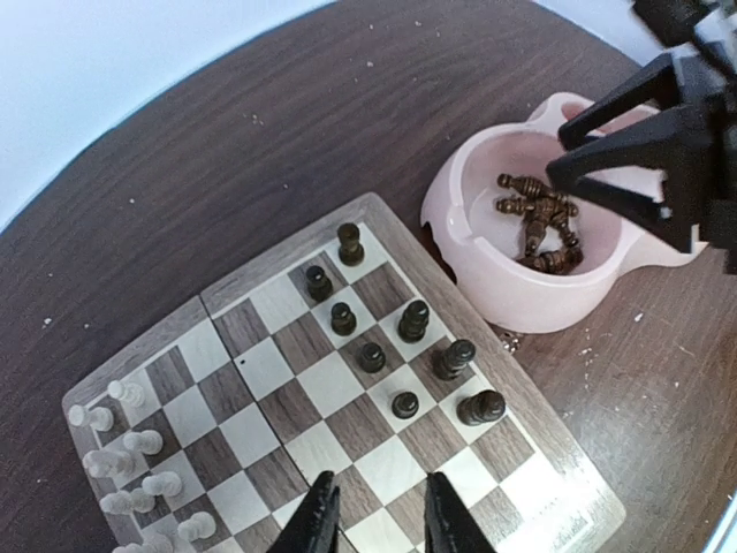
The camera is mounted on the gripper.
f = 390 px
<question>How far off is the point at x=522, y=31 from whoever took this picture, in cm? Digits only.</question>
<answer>40.9</answer>
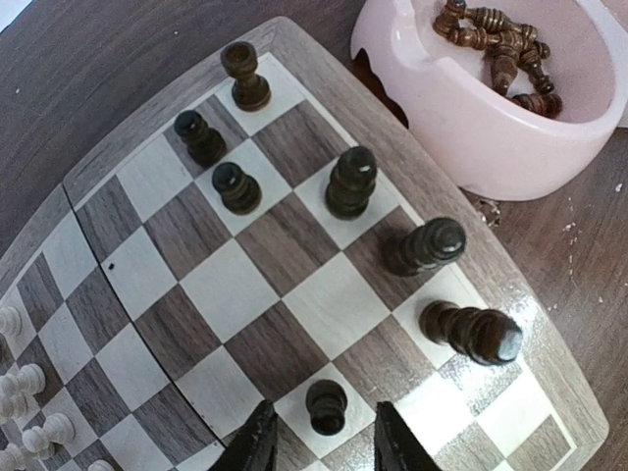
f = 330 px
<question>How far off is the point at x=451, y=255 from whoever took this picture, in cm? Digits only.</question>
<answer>8.1</answer>
